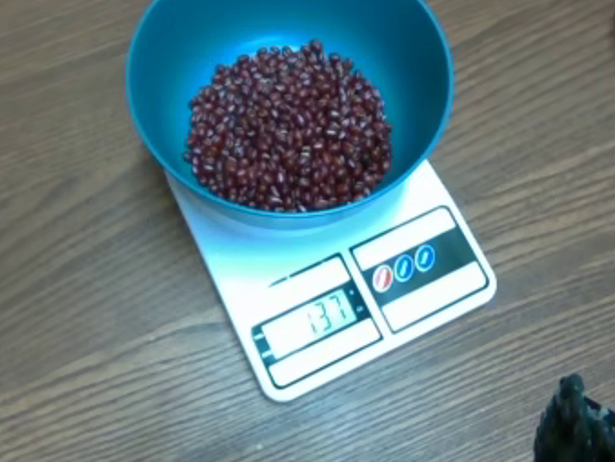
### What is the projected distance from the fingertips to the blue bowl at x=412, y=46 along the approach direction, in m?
~0.273 metres

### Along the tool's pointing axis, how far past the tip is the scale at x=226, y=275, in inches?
~8.8 inches

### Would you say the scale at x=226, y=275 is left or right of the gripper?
left

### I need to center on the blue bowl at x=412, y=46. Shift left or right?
right

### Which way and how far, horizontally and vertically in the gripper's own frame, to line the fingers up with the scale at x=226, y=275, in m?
left: 0.024 metres / down: 0.114 metres

